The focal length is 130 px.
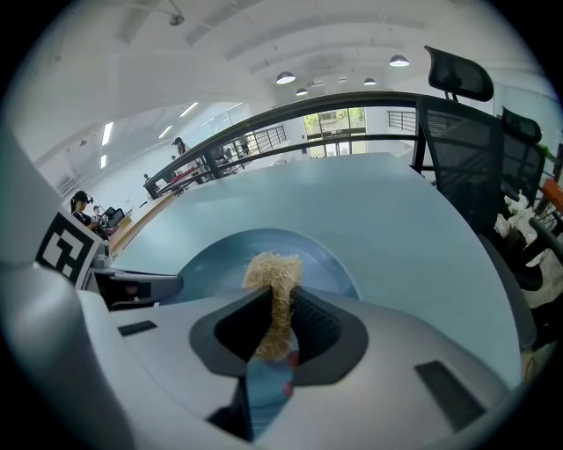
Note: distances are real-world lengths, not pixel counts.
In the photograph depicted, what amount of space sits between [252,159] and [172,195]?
36.43 inches

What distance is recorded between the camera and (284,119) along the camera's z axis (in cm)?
62.0

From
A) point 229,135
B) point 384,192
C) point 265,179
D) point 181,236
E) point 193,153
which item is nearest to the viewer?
point 384,192

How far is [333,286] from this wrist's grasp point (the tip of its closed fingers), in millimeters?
69

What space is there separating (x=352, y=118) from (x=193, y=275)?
7047 millimetres

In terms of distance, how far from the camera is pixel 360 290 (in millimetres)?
123

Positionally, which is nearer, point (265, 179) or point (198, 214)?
point (198, 214)

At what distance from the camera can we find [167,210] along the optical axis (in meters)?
0.590

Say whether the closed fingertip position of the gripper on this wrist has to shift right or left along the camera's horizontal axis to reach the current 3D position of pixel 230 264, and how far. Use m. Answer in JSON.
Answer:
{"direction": "left", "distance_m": 0.072}

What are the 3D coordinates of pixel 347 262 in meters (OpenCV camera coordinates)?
(0.085, 0.056, 0.155)

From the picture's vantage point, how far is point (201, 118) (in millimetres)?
3863

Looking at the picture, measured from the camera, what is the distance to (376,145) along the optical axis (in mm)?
4130

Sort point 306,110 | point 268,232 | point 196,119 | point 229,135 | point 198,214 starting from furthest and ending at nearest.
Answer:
point 196,119 > point 229,135 > point 306,110 > point 198,214 > point 268,232

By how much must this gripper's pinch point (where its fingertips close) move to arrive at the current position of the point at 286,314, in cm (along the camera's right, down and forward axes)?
(1.1, 2.7, -1.1)

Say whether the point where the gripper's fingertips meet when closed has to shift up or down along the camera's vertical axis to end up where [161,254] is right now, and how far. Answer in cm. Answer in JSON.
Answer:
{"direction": "down", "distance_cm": 4.6}

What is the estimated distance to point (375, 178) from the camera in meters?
0.293

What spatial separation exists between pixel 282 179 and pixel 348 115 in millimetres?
6680

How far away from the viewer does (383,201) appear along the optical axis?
0.221 meters

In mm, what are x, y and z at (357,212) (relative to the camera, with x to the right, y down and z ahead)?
(138, -12, 220)

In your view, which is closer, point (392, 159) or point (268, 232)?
point (268, 232)

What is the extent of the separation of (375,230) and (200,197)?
0.665 metres

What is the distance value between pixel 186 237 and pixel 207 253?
0.581 ft

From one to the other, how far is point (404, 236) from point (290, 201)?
0.760 ft

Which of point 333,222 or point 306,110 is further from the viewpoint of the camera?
point 306,110

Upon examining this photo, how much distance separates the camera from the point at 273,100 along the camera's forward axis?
4.704 meters

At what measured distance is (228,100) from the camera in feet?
10.324

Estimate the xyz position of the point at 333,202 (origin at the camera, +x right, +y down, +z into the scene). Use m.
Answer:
(0.108, -0.033, 0.262)
